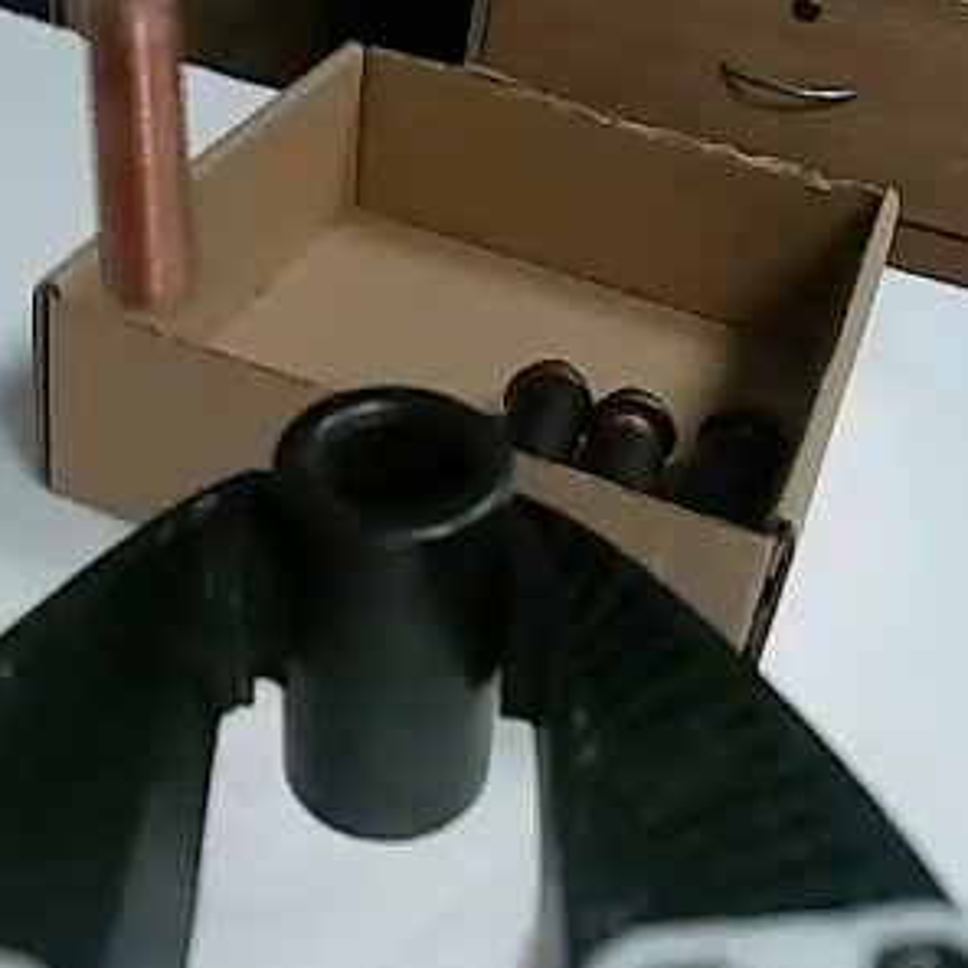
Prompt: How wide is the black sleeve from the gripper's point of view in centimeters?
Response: 1.8 cm

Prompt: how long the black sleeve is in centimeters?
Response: 4.4 cm

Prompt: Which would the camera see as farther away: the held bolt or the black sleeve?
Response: the held bolt

